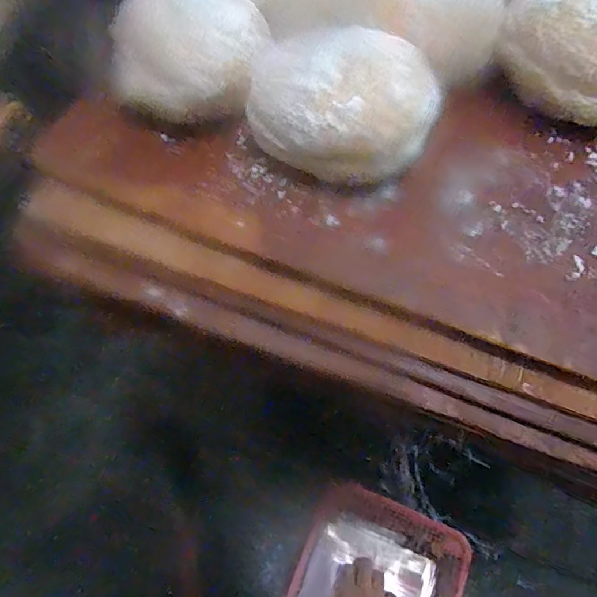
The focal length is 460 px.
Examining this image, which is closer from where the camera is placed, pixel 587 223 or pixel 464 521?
pixel 587 223

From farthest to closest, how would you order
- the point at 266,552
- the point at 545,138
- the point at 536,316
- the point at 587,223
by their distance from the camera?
the point at 266,552
the point at 545,138
the point at 587,223
the point at 536,316

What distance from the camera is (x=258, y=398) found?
0.739m

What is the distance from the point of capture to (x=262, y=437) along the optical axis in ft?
2.389

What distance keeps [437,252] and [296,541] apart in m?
0.593

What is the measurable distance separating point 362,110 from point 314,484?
622 millimetres

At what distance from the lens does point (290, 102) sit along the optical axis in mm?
207

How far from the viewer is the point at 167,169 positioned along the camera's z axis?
24.0 cm

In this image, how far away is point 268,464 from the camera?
0.717 metres

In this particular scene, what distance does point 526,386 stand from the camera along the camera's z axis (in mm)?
195

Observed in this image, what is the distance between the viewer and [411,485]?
27.58 inches

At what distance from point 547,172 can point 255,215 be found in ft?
0.488

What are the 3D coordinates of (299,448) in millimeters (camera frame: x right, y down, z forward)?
(1, 235, 724)

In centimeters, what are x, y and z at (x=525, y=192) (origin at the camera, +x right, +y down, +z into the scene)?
(11.2, -5.2, 22.7)

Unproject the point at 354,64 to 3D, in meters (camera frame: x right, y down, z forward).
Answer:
(0.024, -0.103, 0.204)

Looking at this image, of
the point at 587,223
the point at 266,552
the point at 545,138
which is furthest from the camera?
the point at 266,552

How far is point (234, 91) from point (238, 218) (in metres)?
0.066

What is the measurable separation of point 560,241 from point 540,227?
11 millimetres

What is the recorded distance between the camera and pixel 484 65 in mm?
242

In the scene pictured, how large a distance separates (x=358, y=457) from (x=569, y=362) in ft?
1.867

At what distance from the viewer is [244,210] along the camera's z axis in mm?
227

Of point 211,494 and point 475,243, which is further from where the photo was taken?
point 211,494

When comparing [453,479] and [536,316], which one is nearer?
[536,316]
